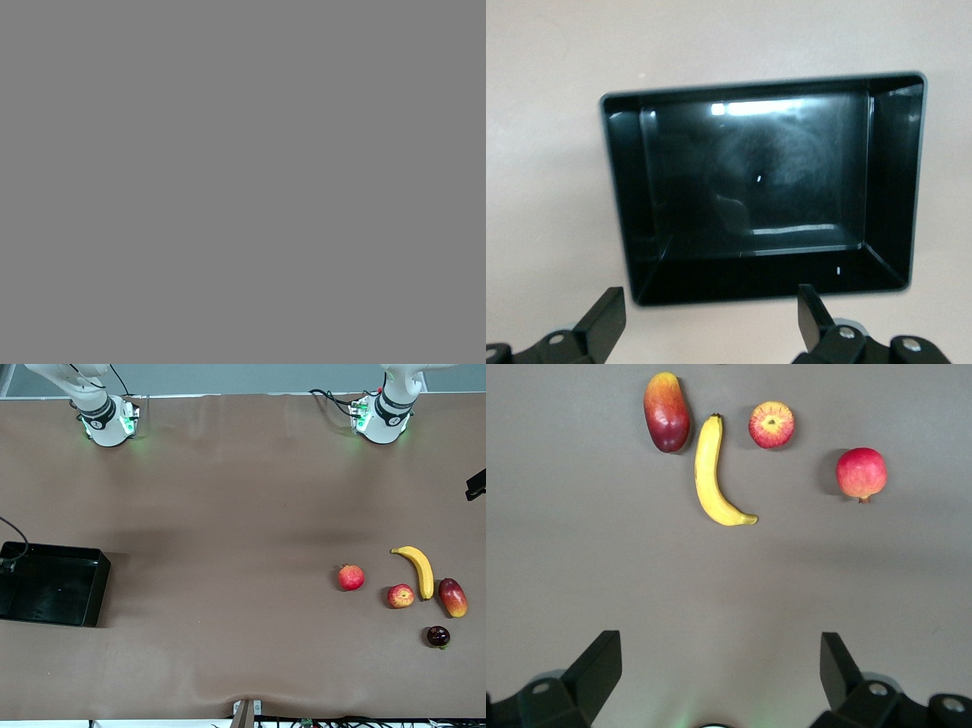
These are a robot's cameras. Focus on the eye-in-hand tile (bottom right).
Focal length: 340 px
Q1. Tell me whether the jaws would still fall short of the apple at pixel (771, 425) once pushed 7 inches along their axis. Yes or no?
A1. Yes.

Q2. gripper-frame offset to the banana at pixel (711, 474)? Give it in inches.
A2. 1.5 inches to the left, 4.1 inches up and 15.5 inches forward.

Q3. Sideways adjustment for the apple at pixel (771, 425)? Give it in inches.
A3. Roughly 2.1 inches to the right for the apple at pixel (771, 425).

